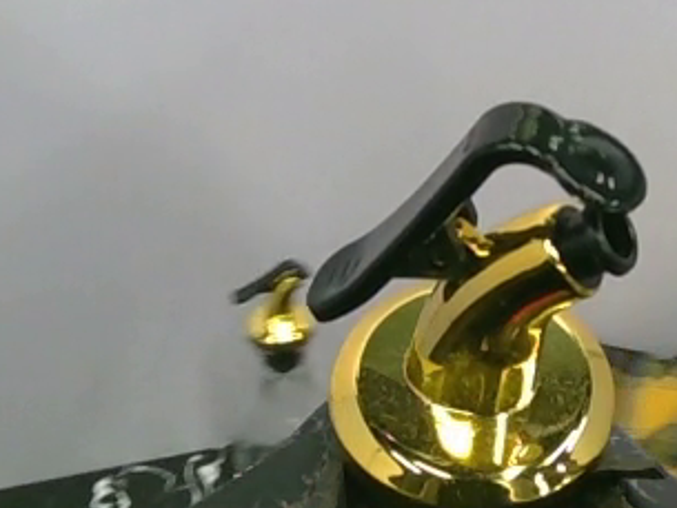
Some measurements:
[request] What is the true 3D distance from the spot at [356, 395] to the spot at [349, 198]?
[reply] Roughly 490 mm.
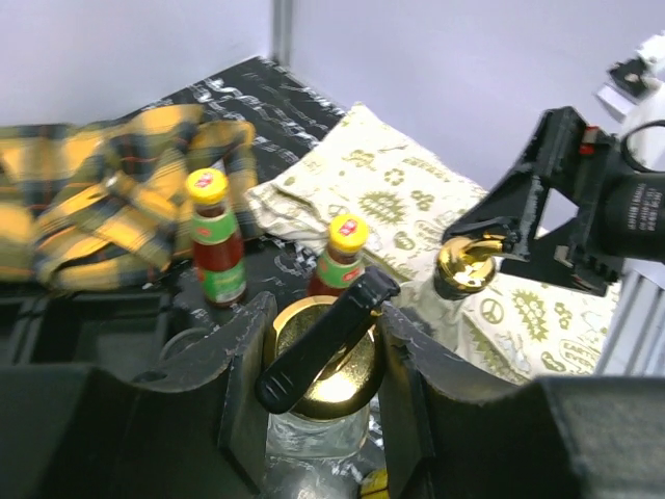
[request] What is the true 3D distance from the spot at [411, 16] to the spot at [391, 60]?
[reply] Roughly 79 mm.
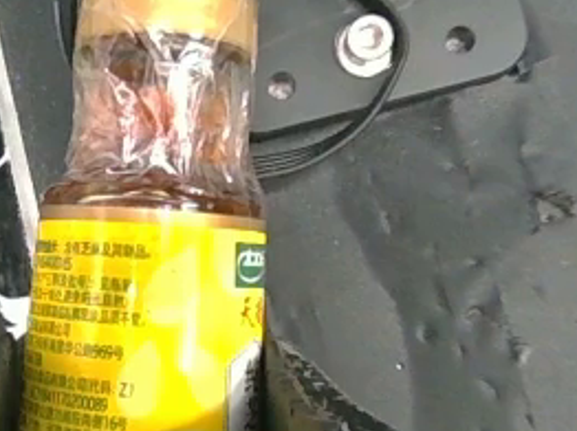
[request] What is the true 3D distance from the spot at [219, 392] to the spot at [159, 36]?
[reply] Roughly 53 mm.
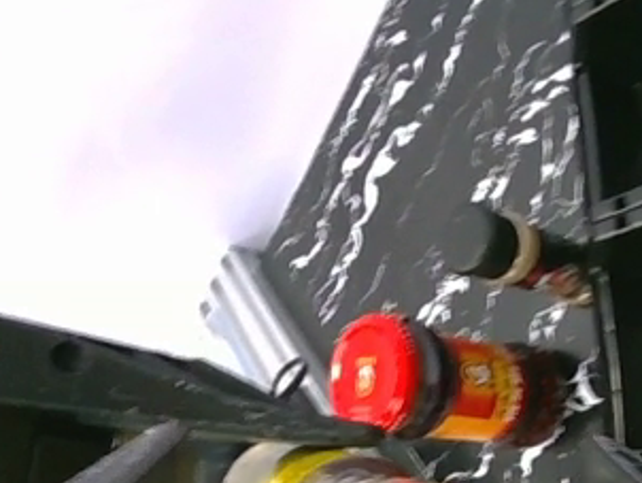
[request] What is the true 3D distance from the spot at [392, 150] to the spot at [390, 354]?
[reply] Roughly 293 mm.
